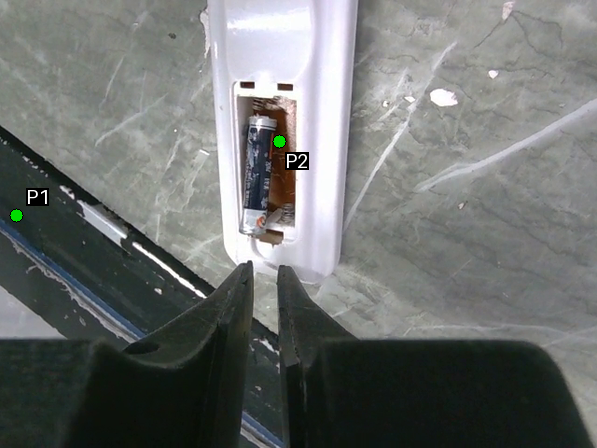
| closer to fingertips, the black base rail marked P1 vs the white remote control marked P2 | The white remote control. |
